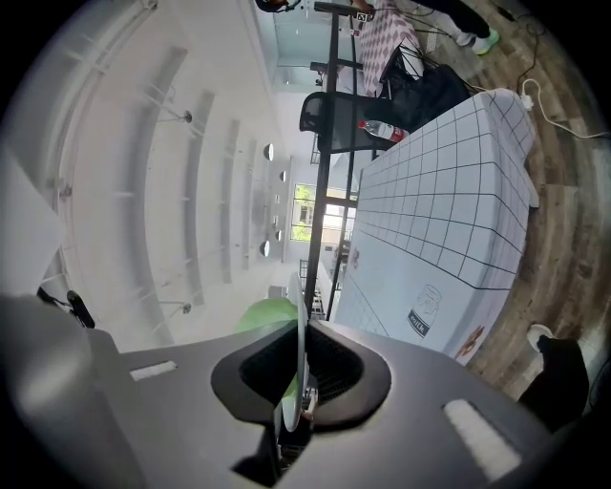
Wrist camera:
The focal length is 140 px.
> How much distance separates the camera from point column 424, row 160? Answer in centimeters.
33.8 centimeters.
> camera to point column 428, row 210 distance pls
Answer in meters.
0.341 meters.
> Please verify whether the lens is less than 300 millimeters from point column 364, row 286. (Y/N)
N.
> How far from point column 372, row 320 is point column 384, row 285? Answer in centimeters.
18.1 centimeters.
